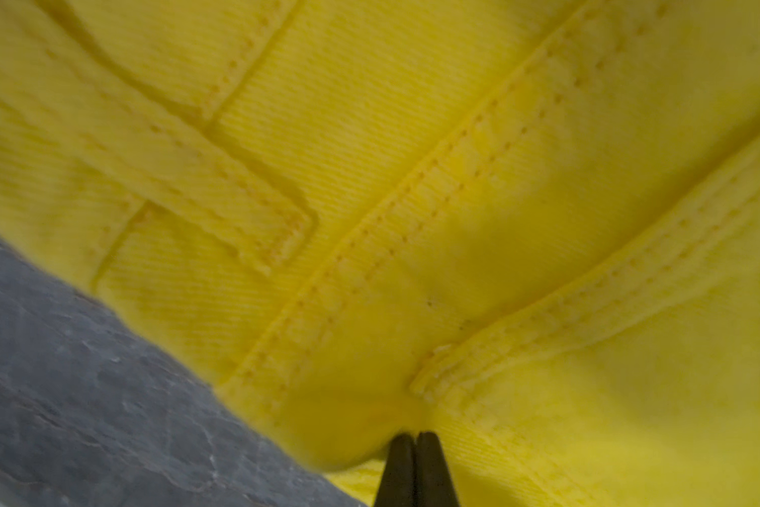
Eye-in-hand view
Would the gripper have to move left or right to meet the cloth near <494, 205>?
A. left
B. right
B
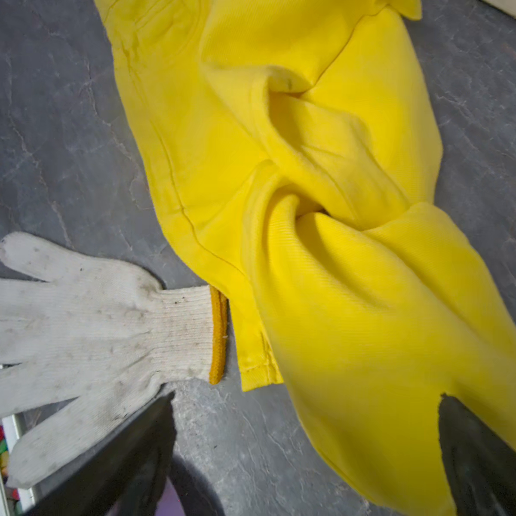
Would the gripper have to move left or right to meet the cloth near <407, 298>?
A. left
B. right
B
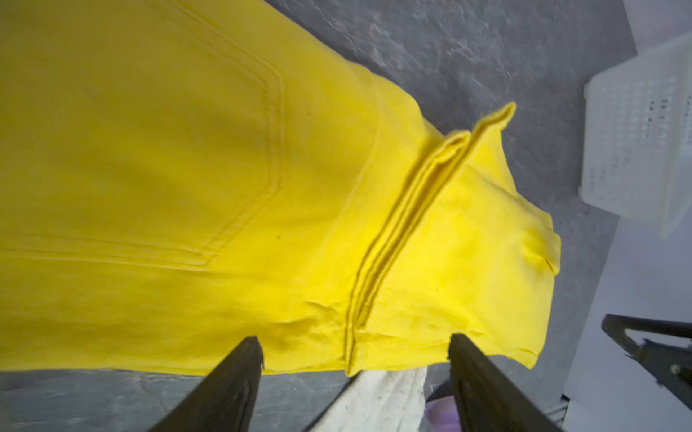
Would the gripper have to move left or right to meet the cloth near <236, 191>?
A. right
B. left
B
